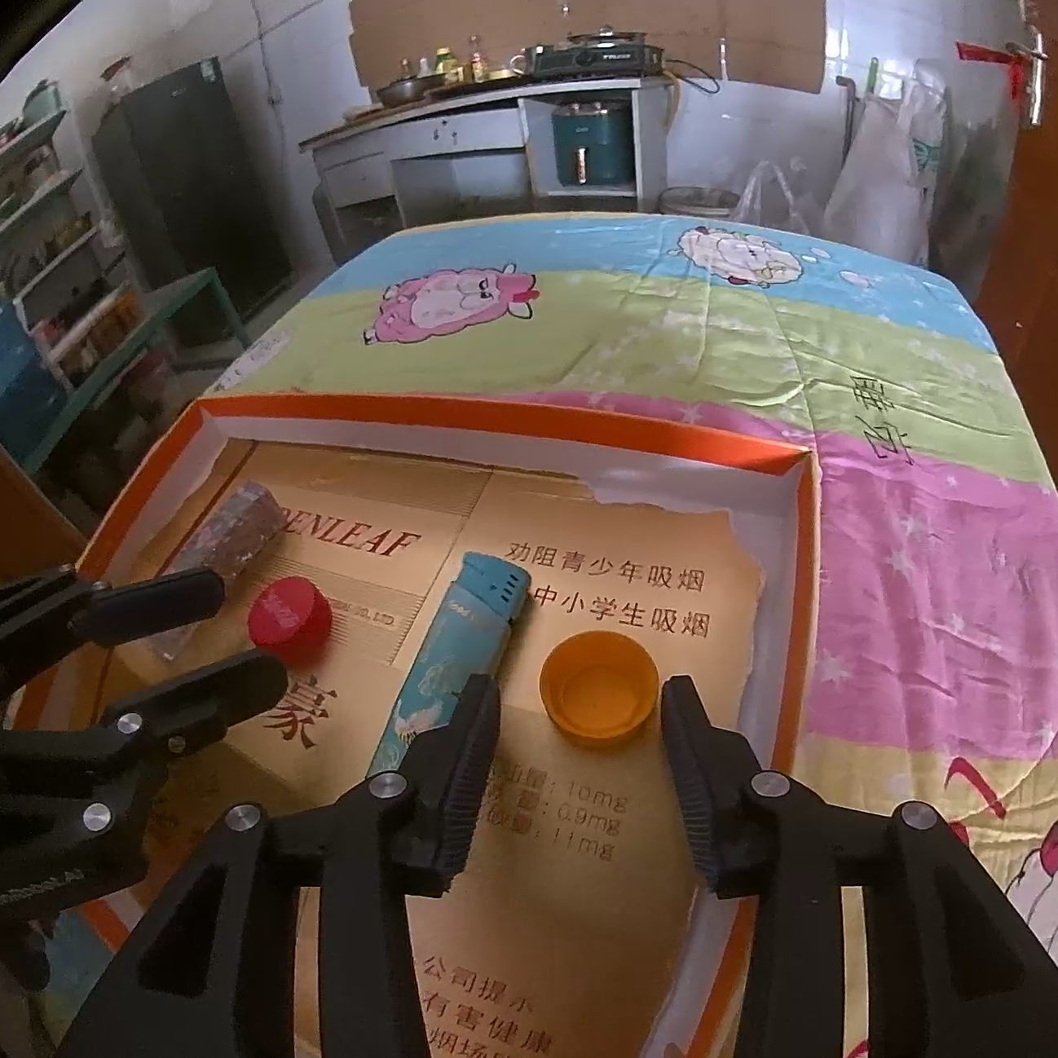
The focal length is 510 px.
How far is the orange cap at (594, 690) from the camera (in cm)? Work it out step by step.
True size ≈ 3.0 cm
Endpoints: (546, 711), (654, 665)
Size in pixels = √((654 - 546)² + (711 - 665)²) = 117 px
Distance = focal length · true size / size in pixels = 510 · 3.0 / 117 = 13.1 cm
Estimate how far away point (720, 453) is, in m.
0.152
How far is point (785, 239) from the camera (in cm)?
31.7
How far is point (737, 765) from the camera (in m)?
0.085
